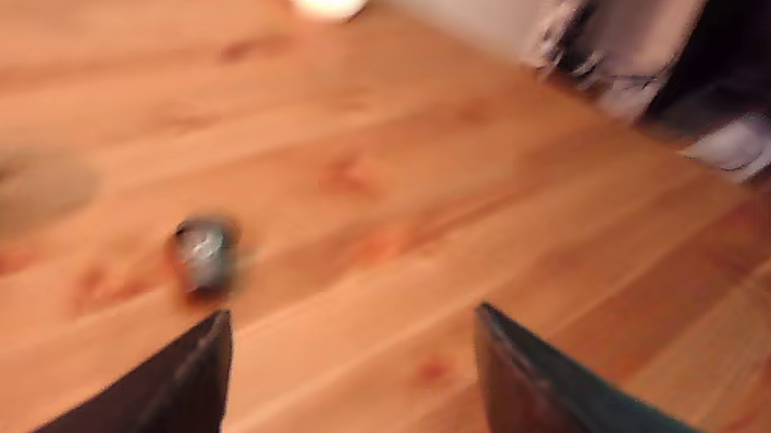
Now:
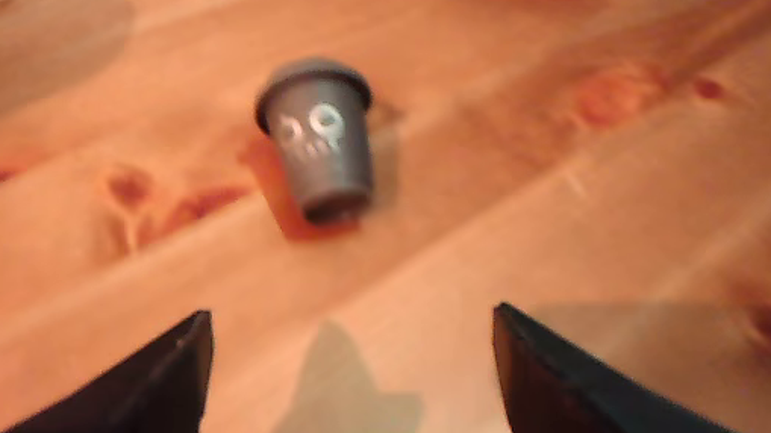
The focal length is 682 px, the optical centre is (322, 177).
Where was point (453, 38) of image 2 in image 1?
[292, 210]
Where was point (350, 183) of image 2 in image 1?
[215, 280]
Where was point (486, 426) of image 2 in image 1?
[269, 402]
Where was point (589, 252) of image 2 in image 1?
[342, 328]
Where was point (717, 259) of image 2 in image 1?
[407, 336]
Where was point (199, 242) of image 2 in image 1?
[130, 308]
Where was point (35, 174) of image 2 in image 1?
[39, 267]
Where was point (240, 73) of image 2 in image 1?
[162, 220]
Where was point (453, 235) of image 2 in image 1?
[270, 315]
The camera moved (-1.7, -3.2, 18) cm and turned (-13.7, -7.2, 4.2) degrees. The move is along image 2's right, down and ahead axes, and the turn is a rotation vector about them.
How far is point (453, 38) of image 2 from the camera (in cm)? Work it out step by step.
Same point in image 1: (292, 210)
Lens distortion: small
With the camera's turn undone = (292, 210) rotated by (13.7, 7.2, -4.2) degrees = (375, 44)
Parallax in x = 375 - 453 = -78 px
Pixels from centre = 375 - 322 = 53 px
Depth = (focal length · move right - pixels from centre · move ahead) / parallax = (682 · (-1.7) - 53 · 18) / (-78) = (-1159.4 - 954) / (-78) = -2113.4 / (-78) = 27.1 cm
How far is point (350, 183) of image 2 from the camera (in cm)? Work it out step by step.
Same point in image 1: (215, 280)
Lens distortion: small
With the camera's turn undone = (215, 280) rotated by (13.7, 7.2, -4.2) degrees = (304, 120)
Parallax in y = 120 - 183 = -63 px
Pixels from centre = 120 - 177 = -57 px
Depth = (focal length · move down - pixels from centre · move ahead) / parallax = (682 · (-3.2) - (-57) · 18) / (-63) = (-2182.4 - (-1026)) / (-63) = -1156.4 / (-63) = 18.4 cm
